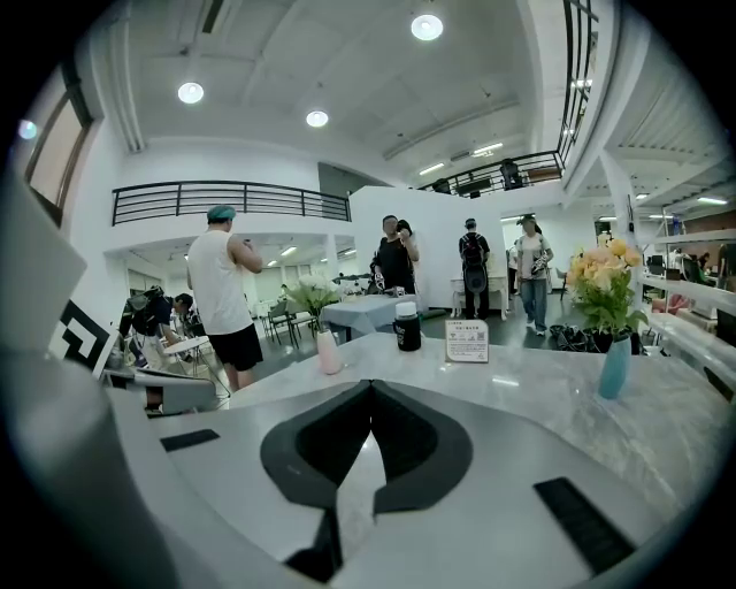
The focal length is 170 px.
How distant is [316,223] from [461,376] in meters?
4.786

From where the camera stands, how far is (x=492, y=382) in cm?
32.9

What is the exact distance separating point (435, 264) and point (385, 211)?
1.883 meters

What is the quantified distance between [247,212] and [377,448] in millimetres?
4562

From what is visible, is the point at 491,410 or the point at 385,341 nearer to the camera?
the point at 491,410

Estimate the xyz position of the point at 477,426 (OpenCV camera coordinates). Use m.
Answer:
(0.180, 0.221, 0.230)

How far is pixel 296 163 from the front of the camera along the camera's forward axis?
12.754 ft

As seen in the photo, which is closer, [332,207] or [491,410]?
[491,410]

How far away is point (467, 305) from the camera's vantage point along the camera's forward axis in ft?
9.399

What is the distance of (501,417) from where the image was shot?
0.230 m

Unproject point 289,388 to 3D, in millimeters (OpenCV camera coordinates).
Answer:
(-230, 251, 421)

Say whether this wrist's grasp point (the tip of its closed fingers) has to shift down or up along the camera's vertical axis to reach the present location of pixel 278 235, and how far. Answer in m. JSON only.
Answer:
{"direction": "up", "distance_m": 1.555}

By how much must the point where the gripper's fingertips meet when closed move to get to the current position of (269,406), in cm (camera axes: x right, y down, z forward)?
(-24.2, 21.1, 23.6)

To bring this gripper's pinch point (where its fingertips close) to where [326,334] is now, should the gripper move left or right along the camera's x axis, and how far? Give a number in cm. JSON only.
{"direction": "left", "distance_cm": 12.5}

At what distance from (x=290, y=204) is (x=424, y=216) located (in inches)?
130.38

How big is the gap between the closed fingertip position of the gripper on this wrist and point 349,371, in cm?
42.6

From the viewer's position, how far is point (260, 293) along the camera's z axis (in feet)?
14.497

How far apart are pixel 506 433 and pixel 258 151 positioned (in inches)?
229.14

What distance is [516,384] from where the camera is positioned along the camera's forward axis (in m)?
0.295

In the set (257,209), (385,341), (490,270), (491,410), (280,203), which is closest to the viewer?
(491,410)

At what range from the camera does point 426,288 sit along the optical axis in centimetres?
365.4

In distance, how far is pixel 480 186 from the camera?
12.492 feet

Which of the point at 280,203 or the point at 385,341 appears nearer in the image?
the point at 385,341

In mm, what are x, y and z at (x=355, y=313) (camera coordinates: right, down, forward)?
(-132, 126, 1355)

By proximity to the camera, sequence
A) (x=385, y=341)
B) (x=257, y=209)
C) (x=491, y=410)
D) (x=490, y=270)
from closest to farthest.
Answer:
1. (x=491, y=410)
2. (x=385, y=341)
3. (x=490, y=270)
4. (x=257, y=209)

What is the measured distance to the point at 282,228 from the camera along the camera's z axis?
145.25 inches

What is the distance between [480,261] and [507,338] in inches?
49.65
